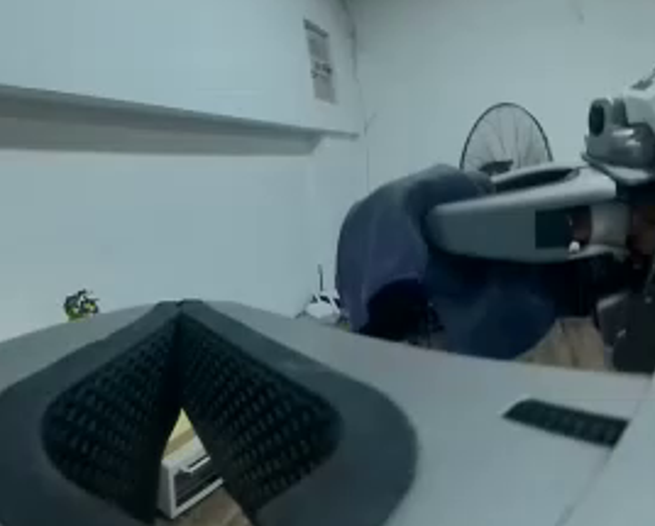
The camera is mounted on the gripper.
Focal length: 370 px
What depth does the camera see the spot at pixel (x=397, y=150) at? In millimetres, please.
3218
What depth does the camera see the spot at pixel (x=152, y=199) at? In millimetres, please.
1290
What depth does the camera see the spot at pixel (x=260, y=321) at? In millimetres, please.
107
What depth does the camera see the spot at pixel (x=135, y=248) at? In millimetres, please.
1241
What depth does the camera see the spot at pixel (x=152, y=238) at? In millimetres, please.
1319
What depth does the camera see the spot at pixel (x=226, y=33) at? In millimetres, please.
1410
